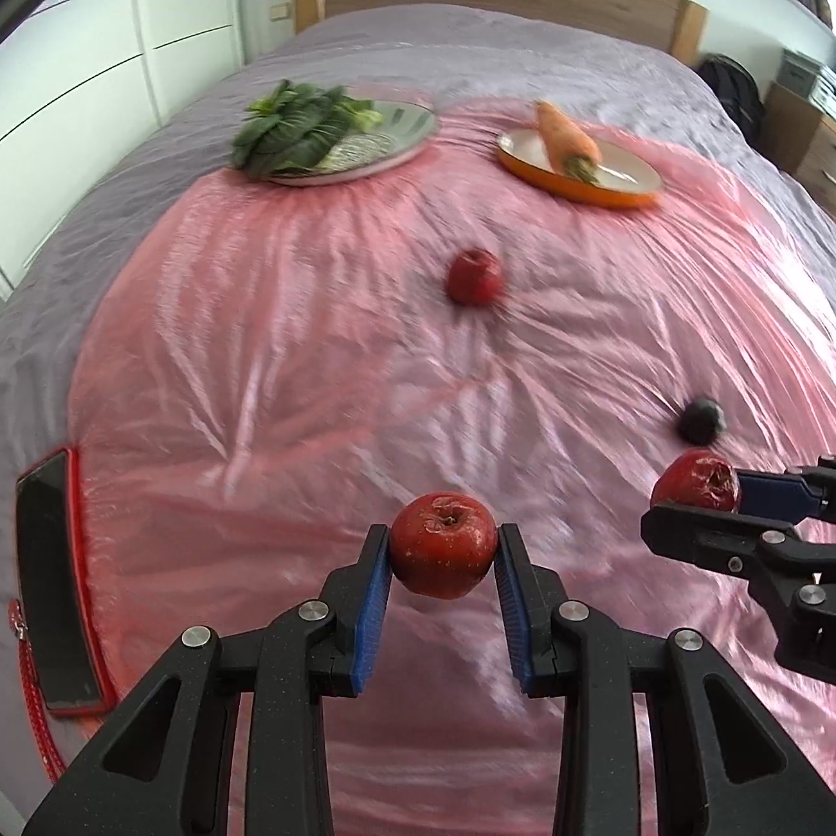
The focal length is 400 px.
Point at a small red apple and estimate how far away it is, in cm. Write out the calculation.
Position in the image: (443, 541)
Endpoints: (390, 534), (494, 555)
Size in pixels = √((494 − 390)² + (555 − 534)²) = 106 px
Actual size ≈ 2.9 cm
Distance = focal length × actual size / size in pixels = 400 × 2.9 / 106 = 10.9 cm
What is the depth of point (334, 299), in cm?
19.9
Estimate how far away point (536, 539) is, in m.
0.155
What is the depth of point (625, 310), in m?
0.208
